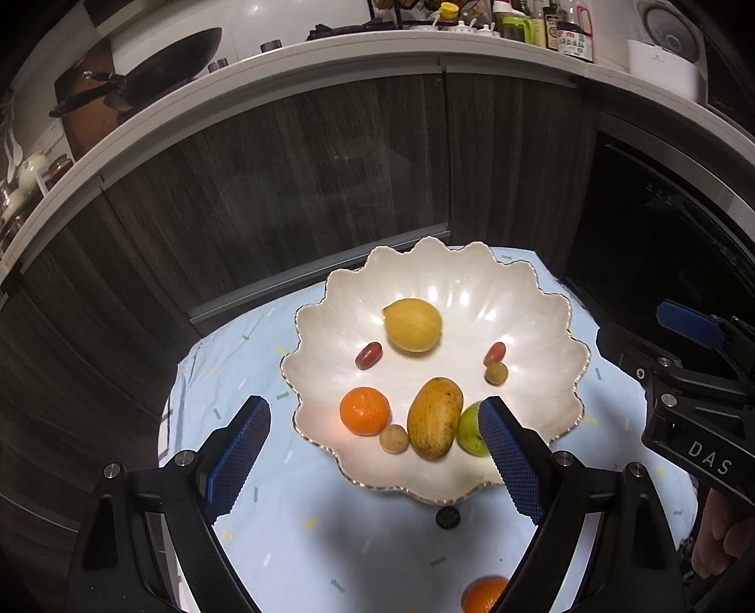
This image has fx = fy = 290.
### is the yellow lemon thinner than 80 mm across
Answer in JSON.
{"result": true}

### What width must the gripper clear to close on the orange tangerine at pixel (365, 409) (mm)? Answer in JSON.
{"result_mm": 45}

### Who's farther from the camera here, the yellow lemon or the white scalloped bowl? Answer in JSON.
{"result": "white scalloped bowl"}

